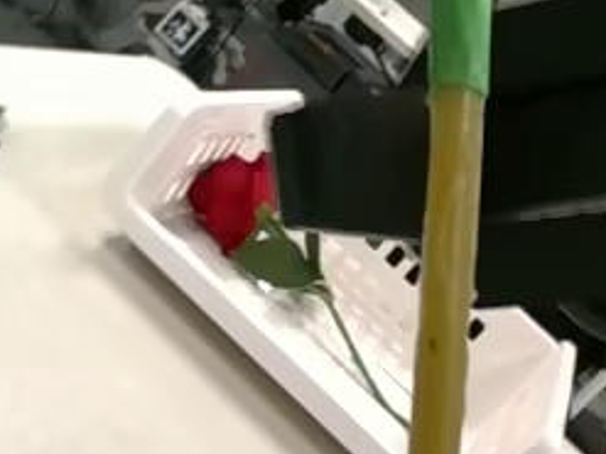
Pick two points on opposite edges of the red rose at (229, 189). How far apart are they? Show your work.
Real span ≈ 5.7 cm
Edge pixels: (207, 167), (256, 216)
Span in the image = sqrt((256 - 207)^2 + (216 - 167)^2) = 69 px
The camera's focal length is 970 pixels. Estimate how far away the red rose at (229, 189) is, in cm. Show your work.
Depth = focal length * real span / span in the image = 970 * 5.7 / 69 = 80.1 cm
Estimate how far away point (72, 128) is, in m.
0.83
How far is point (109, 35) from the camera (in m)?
2.42
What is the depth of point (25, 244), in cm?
63.5
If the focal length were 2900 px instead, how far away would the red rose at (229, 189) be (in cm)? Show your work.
Depth = focal length * real span / span in the image = 2900 * 5.7 / 69 = 239.6 cm
